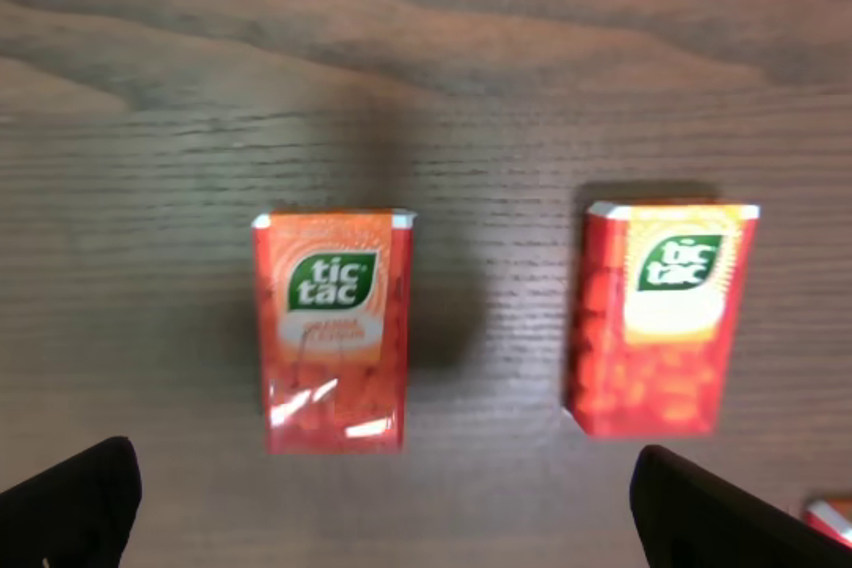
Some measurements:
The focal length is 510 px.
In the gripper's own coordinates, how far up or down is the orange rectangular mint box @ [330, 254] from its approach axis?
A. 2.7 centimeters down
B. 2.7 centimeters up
B
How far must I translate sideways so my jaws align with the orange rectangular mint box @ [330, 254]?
1.3 centimeters to the left
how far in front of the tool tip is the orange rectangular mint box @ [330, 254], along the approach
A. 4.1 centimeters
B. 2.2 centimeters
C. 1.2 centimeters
A
